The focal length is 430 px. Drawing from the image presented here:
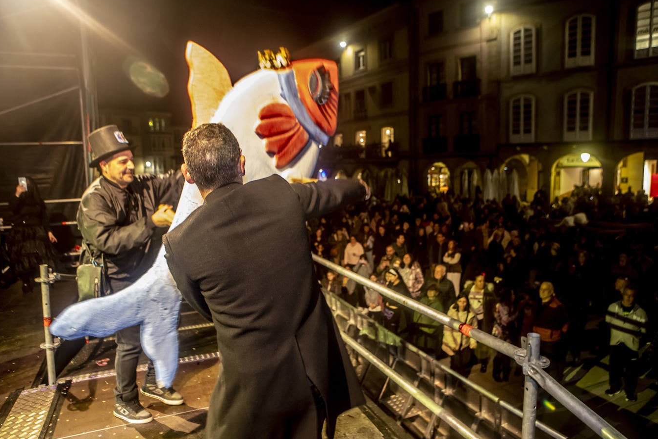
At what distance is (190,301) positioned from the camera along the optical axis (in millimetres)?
1711

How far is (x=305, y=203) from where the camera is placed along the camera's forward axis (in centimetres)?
175

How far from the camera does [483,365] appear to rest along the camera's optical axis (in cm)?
577

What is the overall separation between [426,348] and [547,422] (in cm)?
156

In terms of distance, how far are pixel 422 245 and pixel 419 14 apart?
2103cm

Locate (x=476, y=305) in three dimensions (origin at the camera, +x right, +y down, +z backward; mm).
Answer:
(1944, 1128, -5626)

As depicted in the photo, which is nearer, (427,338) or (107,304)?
(107,304)

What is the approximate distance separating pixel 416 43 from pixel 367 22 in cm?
432

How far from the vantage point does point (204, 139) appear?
163 centimetres

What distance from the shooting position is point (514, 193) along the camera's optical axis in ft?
49.0

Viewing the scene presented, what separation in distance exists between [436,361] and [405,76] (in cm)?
2544

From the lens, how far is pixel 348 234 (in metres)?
9.94

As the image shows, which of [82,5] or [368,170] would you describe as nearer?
[82,5]

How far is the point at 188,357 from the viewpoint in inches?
152

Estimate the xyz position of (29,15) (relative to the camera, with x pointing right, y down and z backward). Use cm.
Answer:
(-389, -264, -557)

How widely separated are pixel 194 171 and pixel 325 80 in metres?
1.51

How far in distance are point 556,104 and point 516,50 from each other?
358 cm

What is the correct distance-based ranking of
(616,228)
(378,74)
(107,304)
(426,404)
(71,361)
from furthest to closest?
(378,74)
(616,228)
(71,361)
(107,304)
(426,404)

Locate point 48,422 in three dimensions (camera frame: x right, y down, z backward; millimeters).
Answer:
(-1910, 1377, -2934)

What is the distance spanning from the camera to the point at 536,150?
22.1m

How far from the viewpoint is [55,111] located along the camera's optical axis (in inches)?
272

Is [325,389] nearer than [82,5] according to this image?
Yes

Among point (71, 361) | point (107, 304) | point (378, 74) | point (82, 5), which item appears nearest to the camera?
point (107, 304)
